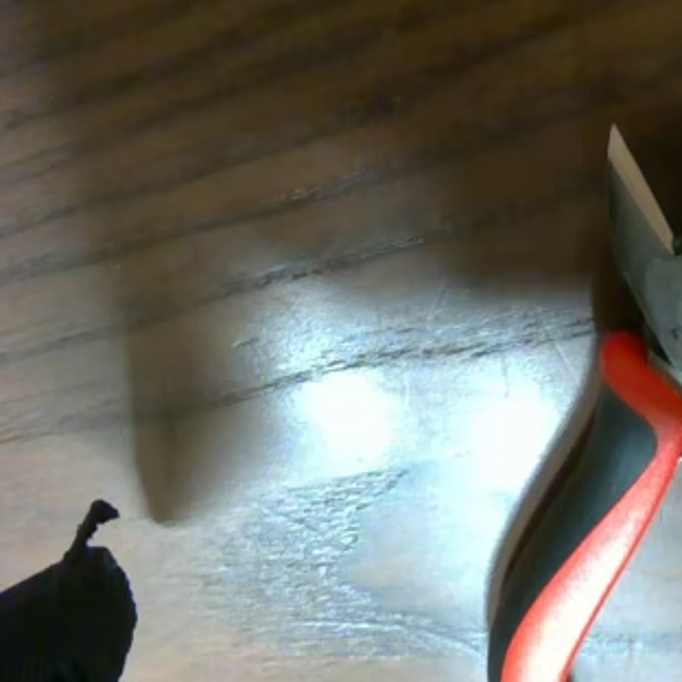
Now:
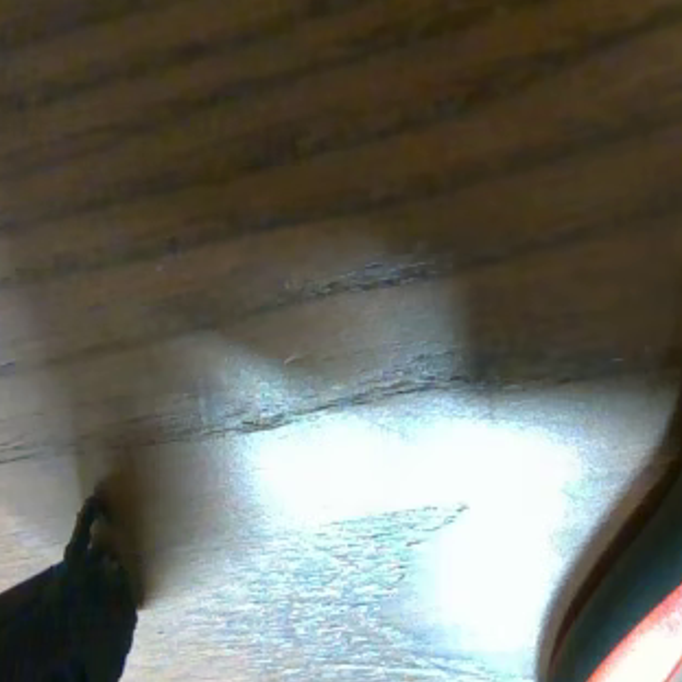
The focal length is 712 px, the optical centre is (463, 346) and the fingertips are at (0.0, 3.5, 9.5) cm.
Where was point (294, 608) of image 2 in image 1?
[262, 570]
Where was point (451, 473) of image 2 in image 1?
[389, 441]
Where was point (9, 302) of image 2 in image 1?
out of view
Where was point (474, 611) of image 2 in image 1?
[424, 570]
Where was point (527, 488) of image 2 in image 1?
[459, 454]
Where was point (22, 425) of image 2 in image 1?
[14, 408]
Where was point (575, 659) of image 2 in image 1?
[509, 611]
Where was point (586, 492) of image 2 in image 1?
[512, 456]
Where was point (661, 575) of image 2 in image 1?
[572, 535]
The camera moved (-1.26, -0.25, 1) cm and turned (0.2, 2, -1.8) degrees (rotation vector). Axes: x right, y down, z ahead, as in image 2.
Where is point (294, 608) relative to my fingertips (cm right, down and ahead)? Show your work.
In image 1: (262, 570)
Lens distortion: small
Corrected for the turn = (262, 570) rotated by (-0.2, -2, 1.8) degrees = (228, 568)
Shift in x = 228 − 294 = -66 px
Pixels from centre = 228 − 463 = -235 px
Depth = (focal length × move right − pixels from centre × move ahead) ÷ shift = (712 × (-1.26) − (-235) × 1) ÷ (-66) = (-897.12 − (-235)) ÷ (-66) = -662.12 ÷ (-66) = 10.0 cm
Right of the camera = (x − centre x) × depth ÷ focal length = (294 − 463) × 10.0 ÷ 712 = -2.4 cm
Down from the camera = (y − centre y) × depth ÷ focal length = (608 − 346) × 10.0 ÷ 712 = 3.7 cm
Offset = (right, down, depth) − fingertips = (-2.4, 3.7, 10.0) − (0.0, 3.5, 9.5) = (-2.4, 0.2, 0.5) cm
Between the fingers? maybe
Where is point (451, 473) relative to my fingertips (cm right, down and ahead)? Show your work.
In image 1: (389, 441)
Lens distortion: small
Corrected for the turn = (389, 441) rotated by (-0.2, -2, 1.8) degrees = (361, 441)
Shift in x = 361 − 451 = -90 px
Pixels from centre = 361 − 463 = -102 px
Depth = (focal length × move right − pixels from centre × move ahead) ÷ shift = (712 × (-1.26) − (-102) × 1) ÷ (-90) = (-897.12 − (-102)) ÷ (-90) = -795.12 ÷ (-90) = 8.8 cm
Right of the camera = (x − centre x) × depth ÷ focal length = (451 − 463) × 8.8 ÷ 712 = -0.1 cm
Down from the camera = (y − centre y) × depth ÷ focal length = (473 − 346) × 8.8 ÷ 712 = 1.6 cm
Offset = (right, down, depth) − fingertips = (-0.1, 1.6, 8.8) − (0.0, 3.5, 9.5) = (-0.1, -1.9, -0.7) cm
Between the fingers? no
